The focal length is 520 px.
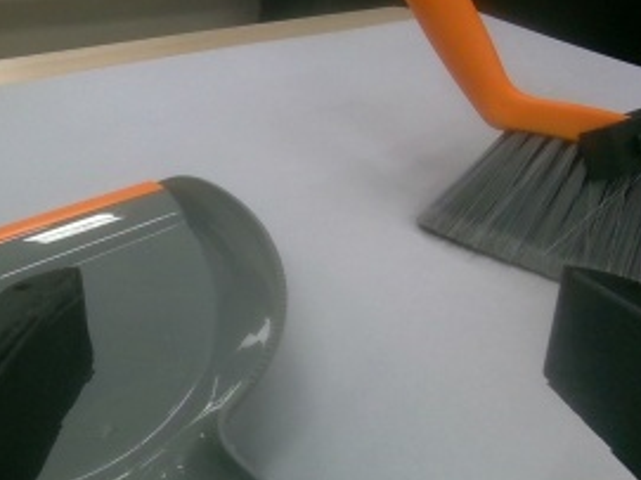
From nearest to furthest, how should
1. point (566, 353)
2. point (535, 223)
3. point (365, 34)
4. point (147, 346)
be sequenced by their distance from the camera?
point (566, 353), point (147, 346), point (535, 223), point (365, 34)

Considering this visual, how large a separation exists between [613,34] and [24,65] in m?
0.844

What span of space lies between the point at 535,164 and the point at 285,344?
15.5 centimetres

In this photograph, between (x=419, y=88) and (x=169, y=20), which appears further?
(x=169, y=20)

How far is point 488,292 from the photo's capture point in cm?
23.8

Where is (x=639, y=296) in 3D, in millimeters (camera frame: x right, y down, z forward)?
(46, 8, 80)

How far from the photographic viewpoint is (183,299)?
0.200 m

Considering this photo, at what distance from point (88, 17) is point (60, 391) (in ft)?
5.078

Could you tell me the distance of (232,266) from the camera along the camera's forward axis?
0.217 meters

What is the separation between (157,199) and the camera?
0.790 ft

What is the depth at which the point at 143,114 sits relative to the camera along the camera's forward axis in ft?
1.050

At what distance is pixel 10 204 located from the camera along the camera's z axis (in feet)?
0.750

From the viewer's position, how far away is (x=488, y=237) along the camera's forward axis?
10.42 inches

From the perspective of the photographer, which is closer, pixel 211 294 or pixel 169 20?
pixel 211 294

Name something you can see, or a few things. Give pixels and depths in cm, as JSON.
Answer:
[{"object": "pan", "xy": [154, 315], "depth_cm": 19.1}]

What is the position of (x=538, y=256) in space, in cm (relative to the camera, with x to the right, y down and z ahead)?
(10.3, 0.8, 25.7)

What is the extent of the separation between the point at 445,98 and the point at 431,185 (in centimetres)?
14.3

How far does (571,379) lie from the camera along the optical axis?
0.088 m
